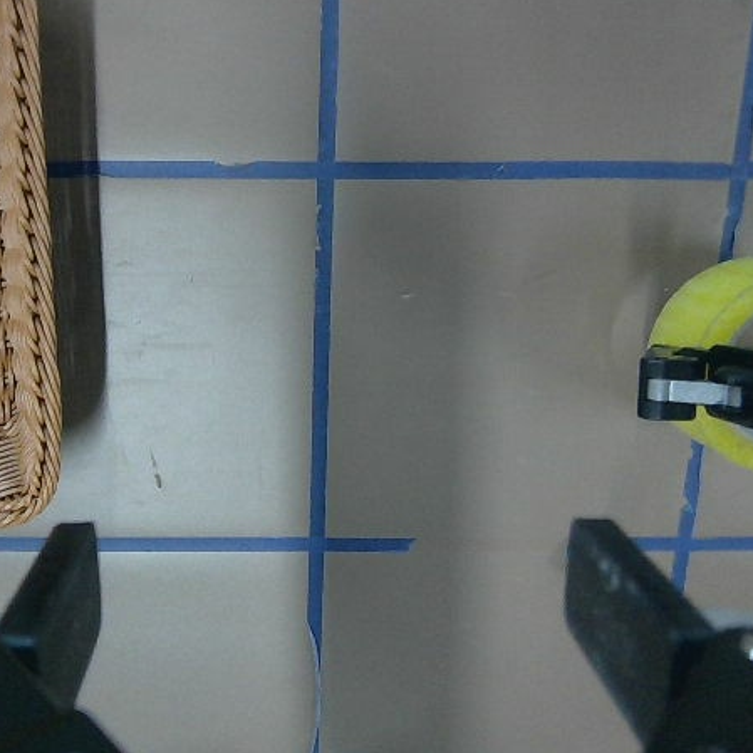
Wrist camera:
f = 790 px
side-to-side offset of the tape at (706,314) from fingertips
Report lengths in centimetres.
Right by 20.9 centimetres.
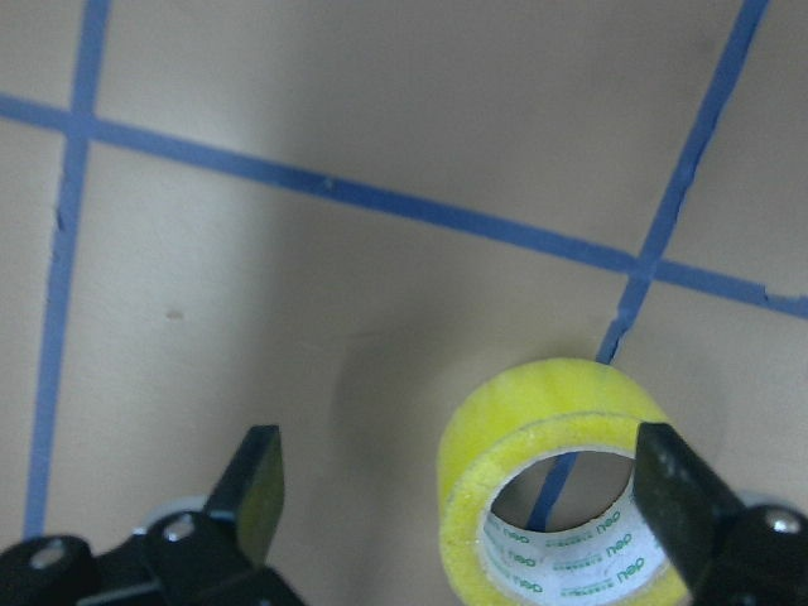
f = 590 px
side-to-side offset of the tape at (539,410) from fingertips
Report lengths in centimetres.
Right by 3.5 centimetres.
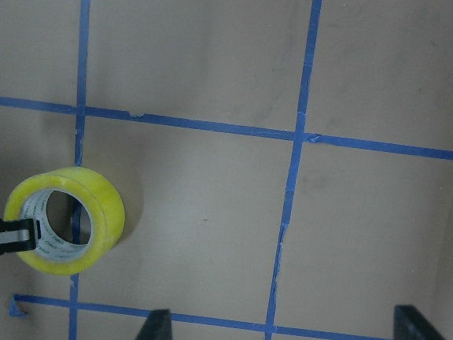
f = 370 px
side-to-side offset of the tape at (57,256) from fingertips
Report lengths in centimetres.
Left by 23.2 centimetres.
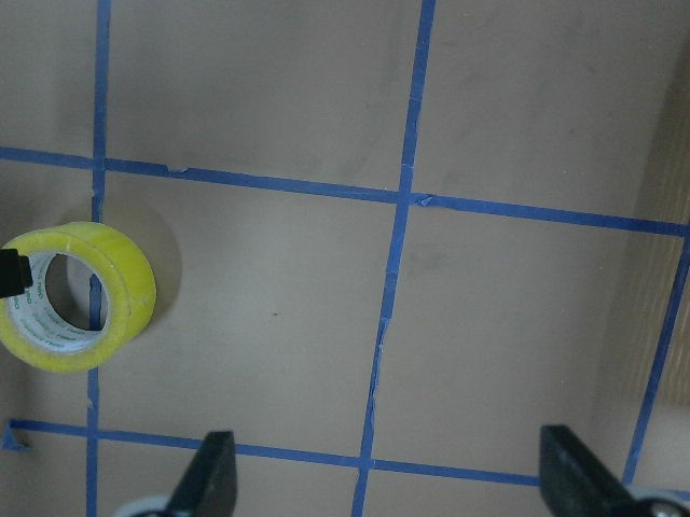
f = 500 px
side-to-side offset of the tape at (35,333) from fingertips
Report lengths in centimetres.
Left by 25.9 centimetres.
